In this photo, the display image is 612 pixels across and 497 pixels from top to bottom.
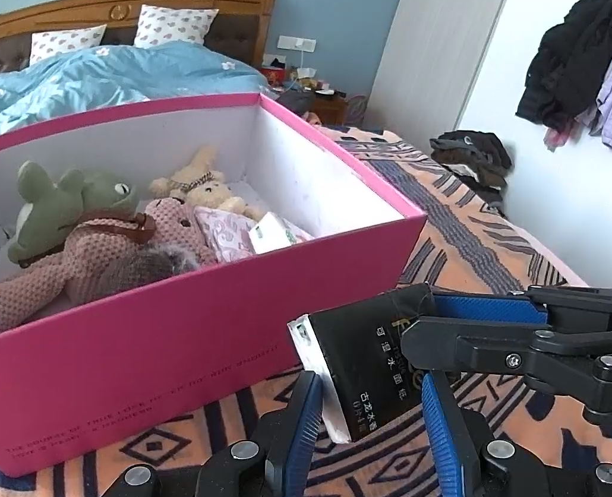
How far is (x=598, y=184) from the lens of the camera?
1112 millimetres

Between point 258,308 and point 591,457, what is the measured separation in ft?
0.891

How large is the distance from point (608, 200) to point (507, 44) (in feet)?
3.018

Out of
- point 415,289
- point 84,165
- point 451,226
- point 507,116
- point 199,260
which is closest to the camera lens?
point 415,289

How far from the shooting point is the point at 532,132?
1381mm

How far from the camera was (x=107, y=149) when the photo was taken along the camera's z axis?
295 mm

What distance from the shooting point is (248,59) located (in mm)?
1917

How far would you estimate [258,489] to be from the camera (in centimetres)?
6.7

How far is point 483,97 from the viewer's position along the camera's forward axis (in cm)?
160.8

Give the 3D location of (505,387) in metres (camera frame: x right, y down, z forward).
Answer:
(0.154, 0.108, 0.240)

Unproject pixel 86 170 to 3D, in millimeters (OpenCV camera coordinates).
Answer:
(-206, -76, 291)

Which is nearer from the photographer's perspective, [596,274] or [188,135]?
[188,135]

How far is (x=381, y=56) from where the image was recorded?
2.293m

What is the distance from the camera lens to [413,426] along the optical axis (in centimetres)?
20.9

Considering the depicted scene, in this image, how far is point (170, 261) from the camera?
0.628 feet

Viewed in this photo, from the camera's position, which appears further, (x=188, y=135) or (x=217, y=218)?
(x=188, y=135)

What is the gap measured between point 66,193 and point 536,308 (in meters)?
0.317

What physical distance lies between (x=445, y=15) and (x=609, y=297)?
221.0cm

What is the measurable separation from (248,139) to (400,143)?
0.361 metres

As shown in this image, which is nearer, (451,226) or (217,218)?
(217,218)

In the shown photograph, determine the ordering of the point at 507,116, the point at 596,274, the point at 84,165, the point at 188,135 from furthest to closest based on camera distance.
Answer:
the point at 507,116 → the point at 596,274 → the point at 188,135 → the point at 84,165

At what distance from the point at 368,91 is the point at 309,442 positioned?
2670 millimetres

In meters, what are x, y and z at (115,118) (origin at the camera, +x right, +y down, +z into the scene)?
(-0.176, -0.119, 0.285)
